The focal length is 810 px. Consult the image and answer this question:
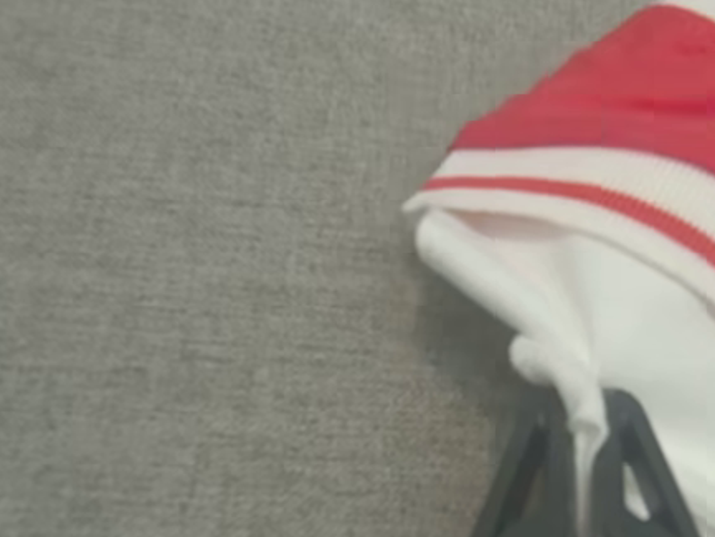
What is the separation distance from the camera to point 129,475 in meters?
0.119

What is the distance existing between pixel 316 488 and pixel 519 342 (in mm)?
35

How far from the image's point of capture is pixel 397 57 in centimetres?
16.9

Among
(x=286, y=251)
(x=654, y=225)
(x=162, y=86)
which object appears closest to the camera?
(x=654, y=225)

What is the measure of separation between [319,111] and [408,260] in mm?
36

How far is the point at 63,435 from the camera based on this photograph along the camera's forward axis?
12.2 cm

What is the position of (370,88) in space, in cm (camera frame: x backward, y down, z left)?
(-16.3, -3.4, -0.3)

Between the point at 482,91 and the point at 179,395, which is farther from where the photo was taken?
the point at 482,91

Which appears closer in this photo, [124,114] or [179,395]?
[179,395]

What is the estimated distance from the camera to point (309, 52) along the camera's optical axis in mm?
169

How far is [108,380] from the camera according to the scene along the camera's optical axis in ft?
0.417

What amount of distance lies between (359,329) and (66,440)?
4.2cm

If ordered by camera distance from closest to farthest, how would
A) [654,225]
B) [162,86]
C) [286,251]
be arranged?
1. [654,225]
2. [286,251]
3. [162,86]

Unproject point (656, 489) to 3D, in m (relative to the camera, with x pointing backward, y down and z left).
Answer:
(-0.082, 0.024, -0.032)

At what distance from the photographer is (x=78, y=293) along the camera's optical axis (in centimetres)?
13.5

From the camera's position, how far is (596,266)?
0.114 meters

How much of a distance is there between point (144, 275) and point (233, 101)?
0.040 metres

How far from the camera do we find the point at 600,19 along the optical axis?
18.1 centimetres

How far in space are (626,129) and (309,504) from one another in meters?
0.077

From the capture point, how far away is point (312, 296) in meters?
0.135

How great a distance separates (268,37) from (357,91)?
0.070ft

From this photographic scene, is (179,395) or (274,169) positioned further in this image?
(274,169)

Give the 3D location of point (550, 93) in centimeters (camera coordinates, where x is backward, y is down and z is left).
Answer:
(-14.9, -3.3, -3.5)
